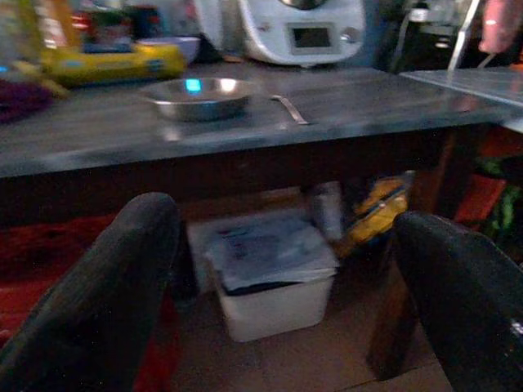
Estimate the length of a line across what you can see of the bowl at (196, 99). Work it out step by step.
True span ≈ 12.6 cm
Edges: (149, 101), (249, 97)
Span in the image = sqrt((249 - 149)^2 + (101 - 97)^2) = 100 px
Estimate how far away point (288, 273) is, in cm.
80.7
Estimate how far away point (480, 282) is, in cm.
6.5
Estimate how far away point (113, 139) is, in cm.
37.4
